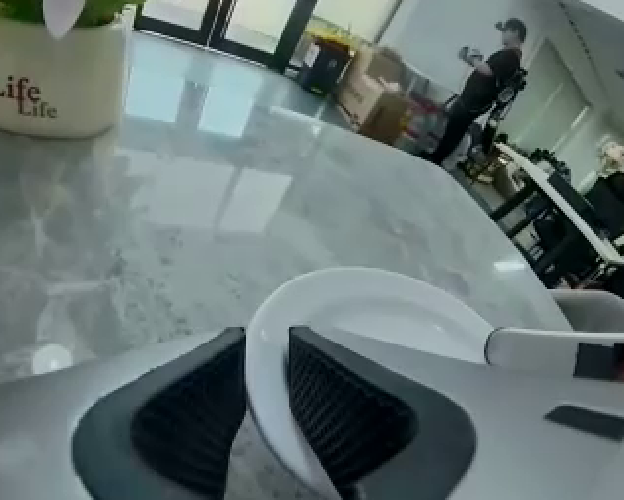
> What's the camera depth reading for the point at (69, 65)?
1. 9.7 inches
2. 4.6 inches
2. 4.6 inches
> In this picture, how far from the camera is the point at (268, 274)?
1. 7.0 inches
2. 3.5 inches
1. 7.0 inches
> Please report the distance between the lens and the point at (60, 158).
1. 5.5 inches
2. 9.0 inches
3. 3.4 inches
1. 5.5 inches
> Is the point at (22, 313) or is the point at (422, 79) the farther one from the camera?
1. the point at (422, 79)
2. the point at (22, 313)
1. the point at (422, 79)
